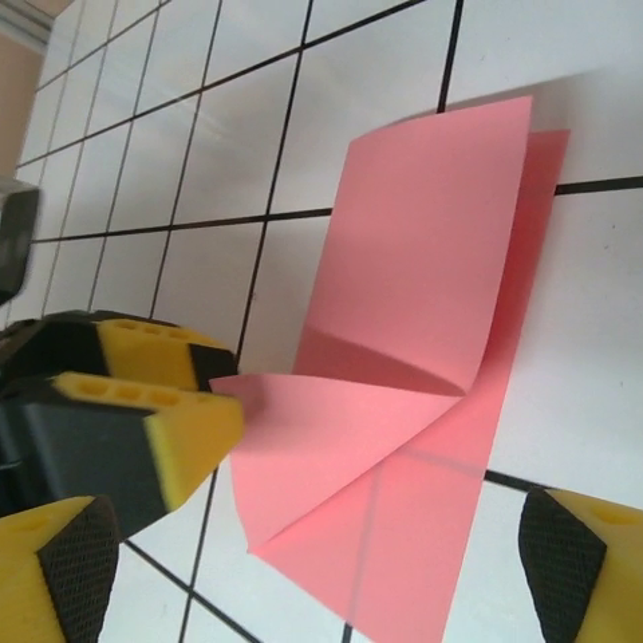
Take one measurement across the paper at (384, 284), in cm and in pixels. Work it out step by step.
Physical size ≈ 20.6 cm
Edges: (307, 590), (428, 116)
Size in the image = √((428 − 307)² + (590 − 116)²) = 489 px
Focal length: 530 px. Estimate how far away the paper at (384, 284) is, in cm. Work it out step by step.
Depth = focal length × physical size ÷ size in the image = 530 × 20.6 ÷ 489 = 22.3 cm
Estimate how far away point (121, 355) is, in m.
0.23
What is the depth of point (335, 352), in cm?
23.6
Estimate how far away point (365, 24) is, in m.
0.26
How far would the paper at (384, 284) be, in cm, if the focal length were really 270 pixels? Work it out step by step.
Depth = focal length × physical size ÷ size in the image = 270 × 20.6 ÷ 489 = 11.4 cm
